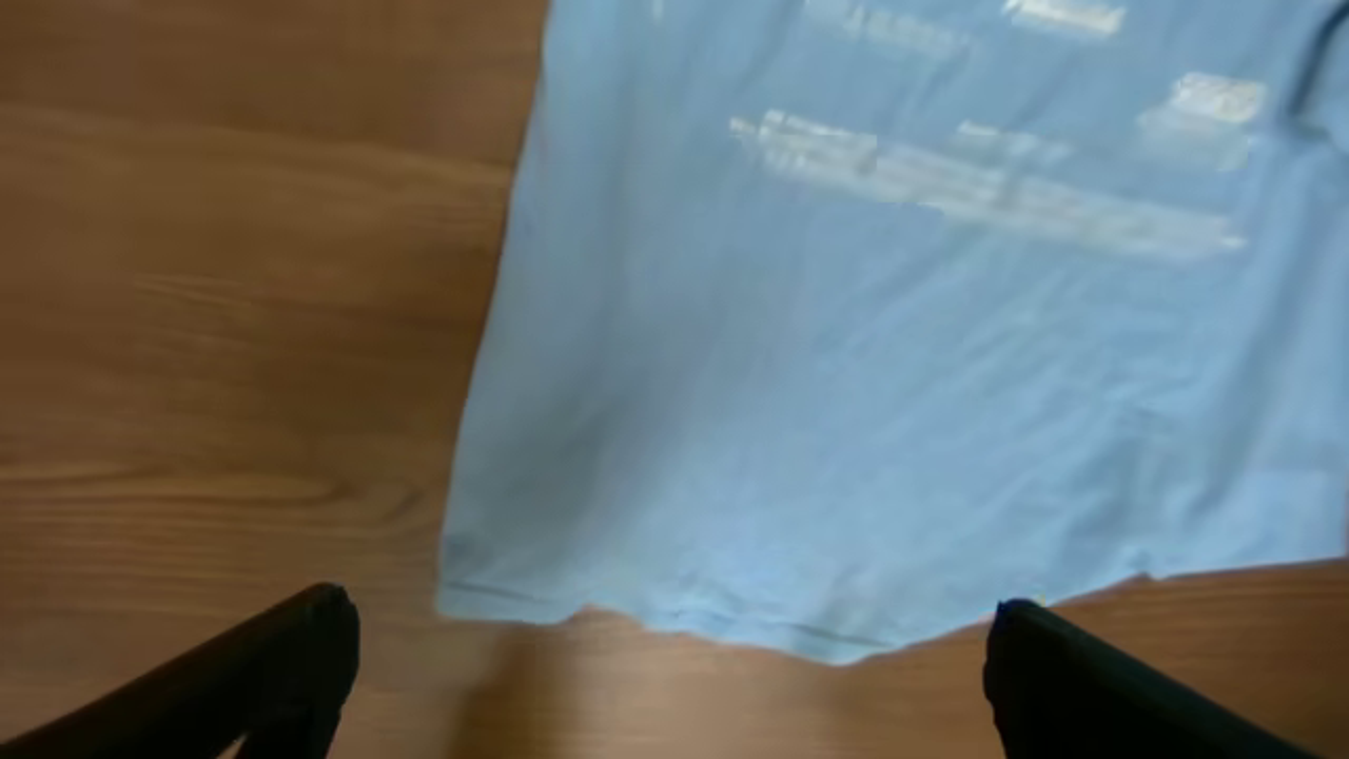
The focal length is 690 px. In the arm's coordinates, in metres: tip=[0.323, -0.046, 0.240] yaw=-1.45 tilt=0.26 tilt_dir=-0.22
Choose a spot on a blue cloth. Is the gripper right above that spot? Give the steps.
Blue cloth: pixel (911, 376)
Spot straight below the gripper: (630, 344)
Offset right in the image ≈ 0.143 m
Offset up in the image ≈ -0.016 m
Image right, in the arm's axes = (cos(yaw), sin(yaw)) = (cos(-1.45), sin(-1.45)) = (0.121, -0.993)
Image up, in the arm's axes = (-sin(yaw), cos(yaw)) = (0.993, 0.121)
Move = offset right × image right + offset up × image up = 0.143 × (0.121, -0.993) + (-0.016) × (0.993, 0.121) = (0.001, -0.144) m
Goal = tip + move = (0.323, -0.046) + (0.001, -0.144) = (0.324, -0.190) m
Distance to move = √(0.001² + (-0.144)²) = 0.144 m
Lined up (within 0.02 m)? 0.144 ≥ 0.02, so no
